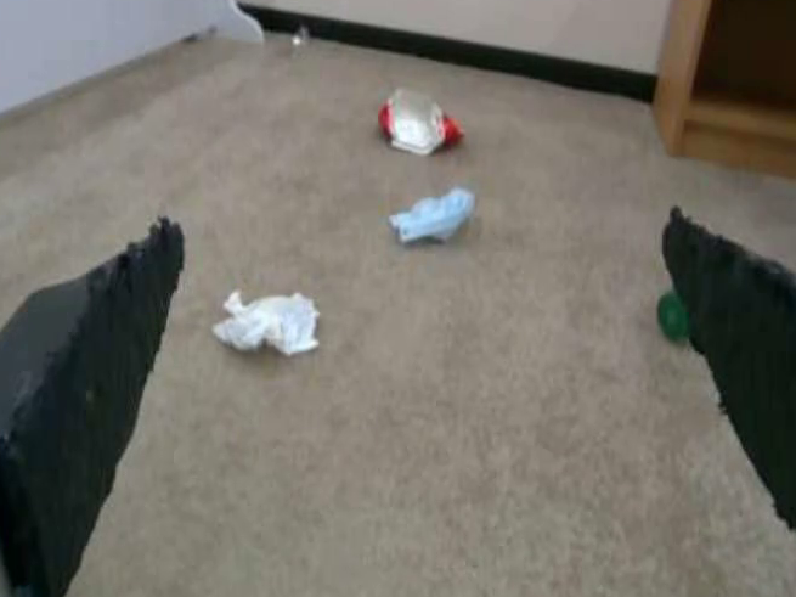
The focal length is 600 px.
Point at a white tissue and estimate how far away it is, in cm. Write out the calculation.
Position in the image: (282, 321)
Edge pixels: (223, 321), (315, 325)
Apparent size = √((315 − 223)² + (325 − 321)²) = 92 px
Actual size ≈ 9.6 cm
Depth = focal length × actual size ÷ apparent size = 600 × 9.6 ÷ 92 = 62.6 cm
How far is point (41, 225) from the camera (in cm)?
76.2
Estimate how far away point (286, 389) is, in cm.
56.8
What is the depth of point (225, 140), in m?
1.04
